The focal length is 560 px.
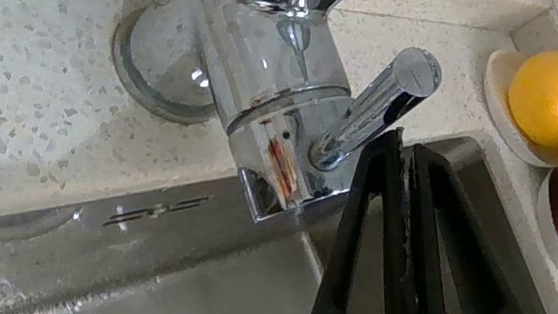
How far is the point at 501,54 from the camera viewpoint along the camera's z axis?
45.5 centimetres

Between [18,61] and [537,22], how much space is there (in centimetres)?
43.3

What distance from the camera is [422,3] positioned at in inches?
15.21

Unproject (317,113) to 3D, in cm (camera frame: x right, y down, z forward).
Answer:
(1.4, -1.5, 19.2)

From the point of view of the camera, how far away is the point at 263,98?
0.194 metres

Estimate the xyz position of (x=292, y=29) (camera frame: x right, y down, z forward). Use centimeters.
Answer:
(0.5, -4.4, 19.6)

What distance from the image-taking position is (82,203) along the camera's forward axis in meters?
0.223

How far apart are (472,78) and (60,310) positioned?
36.0 centimetres

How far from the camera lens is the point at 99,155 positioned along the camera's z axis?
0.225m

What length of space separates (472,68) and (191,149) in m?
0.278

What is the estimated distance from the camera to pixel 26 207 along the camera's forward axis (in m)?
0.202

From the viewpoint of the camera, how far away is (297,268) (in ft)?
1.775

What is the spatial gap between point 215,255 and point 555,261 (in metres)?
0.280

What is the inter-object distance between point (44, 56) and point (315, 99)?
10.6 centimetres

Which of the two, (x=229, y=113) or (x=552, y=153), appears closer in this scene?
(x=229, y=113)

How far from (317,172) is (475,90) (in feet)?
0.941

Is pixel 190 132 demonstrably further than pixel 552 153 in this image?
No

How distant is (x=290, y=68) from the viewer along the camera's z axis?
0.193 m

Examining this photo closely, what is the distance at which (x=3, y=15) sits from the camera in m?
0.218

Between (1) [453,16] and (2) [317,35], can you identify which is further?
(1) [453,16]

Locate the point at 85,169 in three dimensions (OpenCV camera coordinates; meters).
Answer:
(-0.072, 0.005, 0.220)
